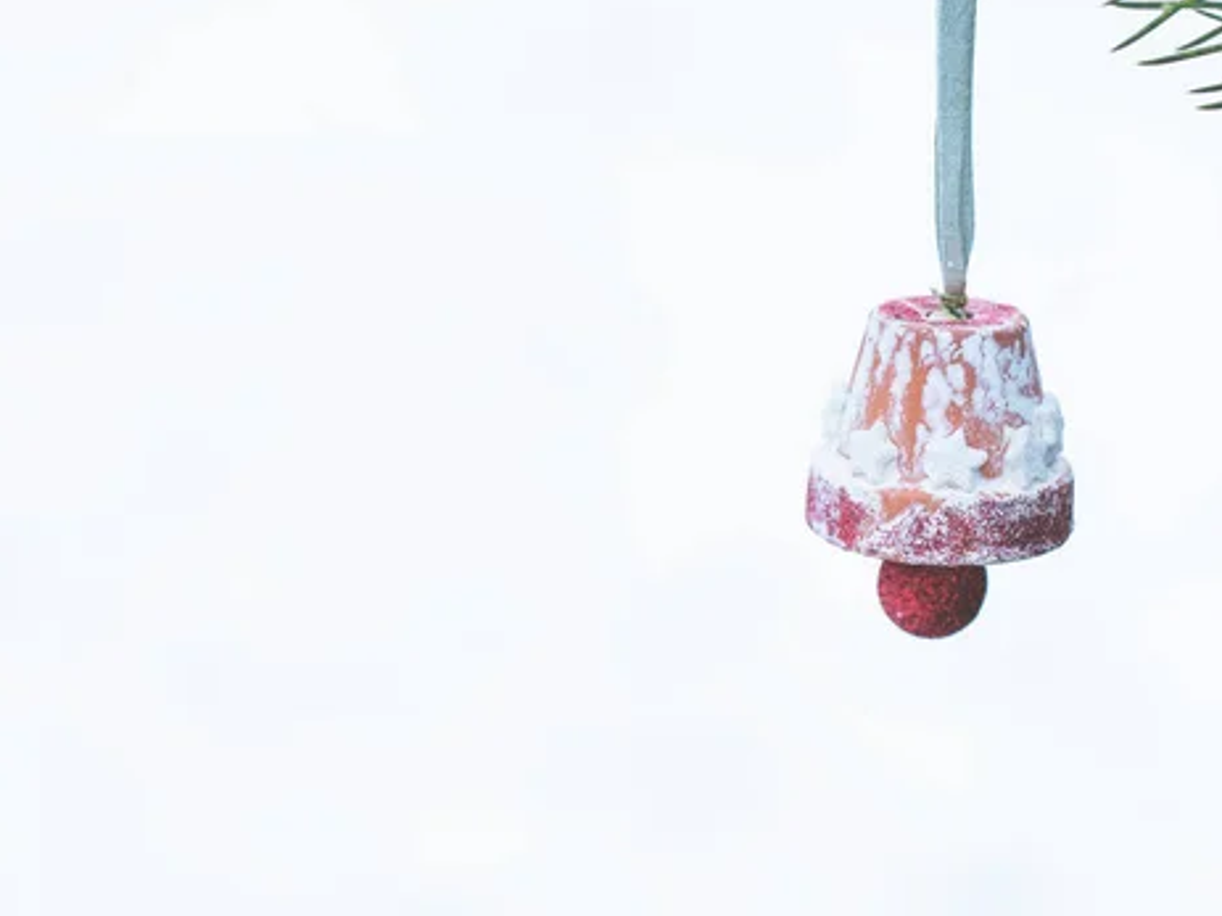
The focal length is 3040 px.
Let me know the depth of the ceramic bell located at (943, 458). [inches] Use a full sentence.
The ceramic bell located at (943, 458) sits 19.4 in from the camera.
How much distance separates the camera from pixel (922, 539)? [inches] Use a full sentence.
The distance between the lens and pixel (922, 539) is 19.3 in.
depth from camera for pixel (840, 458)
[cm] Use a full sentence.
In this image, the depth of pixel (840, 458) is roughly 50.3 cm.
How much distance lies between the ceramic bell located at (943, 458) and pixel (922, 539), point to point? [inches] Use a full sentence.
In the real scene, the ceramic bell located at (943, 458) and pixel (922, 539) are separated by 0.5 in, point to point.
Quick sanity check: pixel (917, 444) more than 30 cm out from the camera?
yep
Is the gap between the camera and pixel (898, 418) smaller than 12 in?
nope
